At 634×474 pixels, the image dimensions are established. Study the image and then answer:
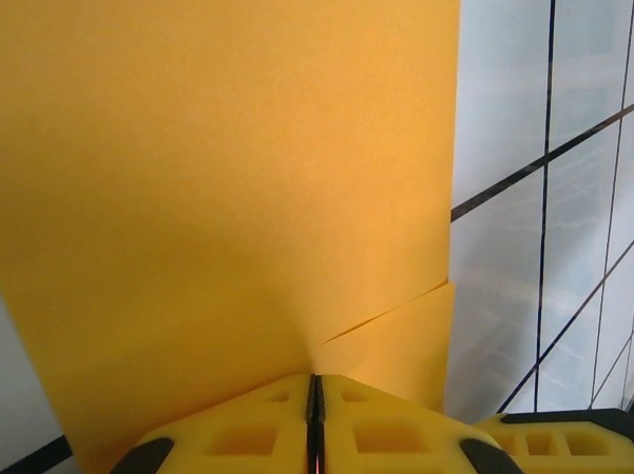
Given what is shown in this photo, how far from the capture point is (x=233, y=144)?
71 mm

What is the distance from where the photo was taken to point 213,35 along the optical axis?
0.215ft

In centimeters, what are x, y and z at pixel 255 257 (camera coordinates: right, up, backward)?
(-1.2, -0.4, -7.8)

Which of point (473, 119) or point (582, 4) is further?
point (582, 4)

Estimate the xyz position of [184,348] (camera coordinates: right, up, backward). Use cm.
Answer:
(-2.3, -1.9, -7.2)

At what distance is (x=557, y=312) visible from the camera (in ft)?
0.685

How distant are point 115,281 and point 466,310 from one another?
0.378ft

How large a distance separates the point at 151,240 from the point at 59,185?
0.049 feet

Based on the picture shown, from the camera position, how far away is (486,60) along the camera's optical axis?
123mm

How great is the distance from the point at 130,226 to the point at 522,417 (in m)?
0.136

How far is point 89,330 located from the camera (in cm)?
6.1

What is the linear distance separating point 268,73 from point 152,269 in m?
0.039

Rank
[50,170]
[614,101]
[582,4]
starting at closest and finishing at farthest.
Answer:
1. [50,170]
2. [582,4]
3. [614,101]

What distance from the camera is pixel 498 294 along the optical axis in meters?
0.157

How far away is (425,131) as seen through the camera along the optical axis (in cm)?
10.8

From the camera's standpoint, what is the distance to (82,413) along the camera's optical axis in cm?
6.2

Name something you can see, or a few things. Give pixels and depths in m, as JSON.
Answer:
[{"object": "paper", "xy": [217, 176], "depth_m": 0.070}]

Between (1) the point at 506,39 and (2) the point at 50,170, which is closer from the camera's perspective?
(2) the point at 50,170
